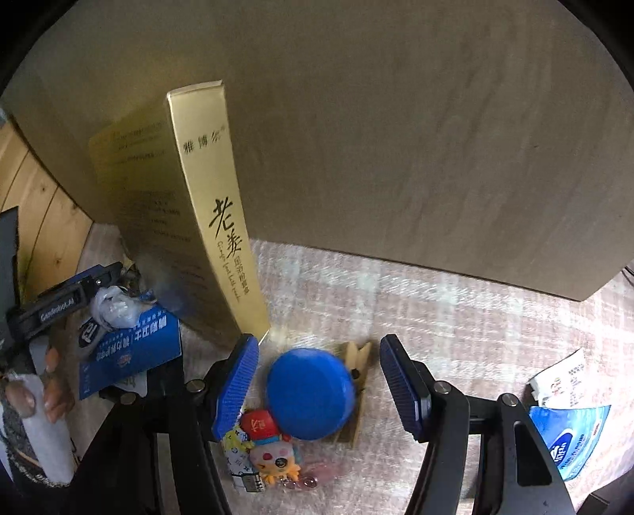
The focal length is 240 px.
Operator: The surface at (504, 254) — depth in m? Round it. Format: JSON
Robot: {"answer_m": 0.11}
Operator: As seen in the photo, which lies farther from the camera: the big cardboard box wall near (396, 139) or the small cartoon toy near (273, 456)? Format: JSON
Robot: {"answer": "small cartoon toy"}
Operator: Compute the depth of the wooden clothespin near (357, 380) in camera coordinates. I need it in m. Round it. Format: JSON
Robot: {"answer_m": 0.12}
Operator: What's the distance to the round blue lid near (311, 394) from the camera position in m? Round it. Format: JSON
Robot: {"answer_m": 0.11}
